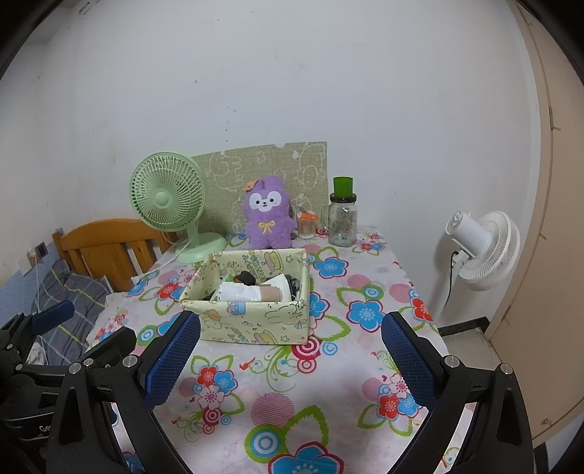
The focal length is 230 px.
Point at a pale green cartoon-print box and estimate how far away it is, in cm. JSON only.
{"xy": [244, 323], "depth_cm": 31.4}
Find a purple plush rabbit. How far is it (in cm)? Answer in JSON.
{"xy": [266, 203], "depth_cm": 61.4}
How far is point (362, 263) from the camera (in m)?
0.533
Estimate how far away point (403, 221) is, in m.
0.712
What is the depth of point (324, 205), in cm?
70.8
